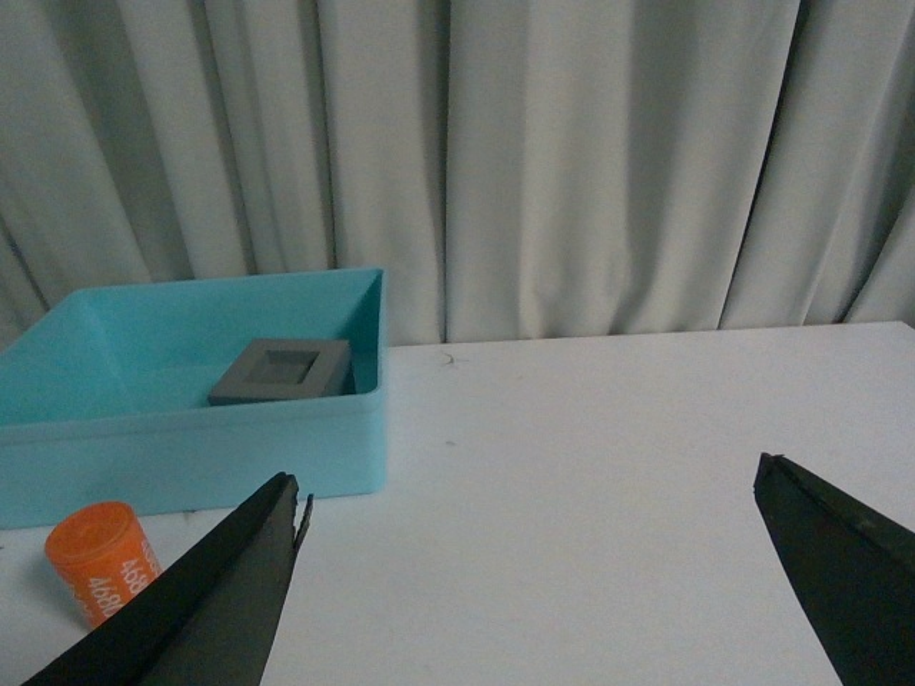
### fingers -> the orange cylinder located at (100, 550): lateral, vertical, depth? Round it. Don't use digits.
twenty-one centimetres left / eighteen centimetres down / fourteen centimetres forward

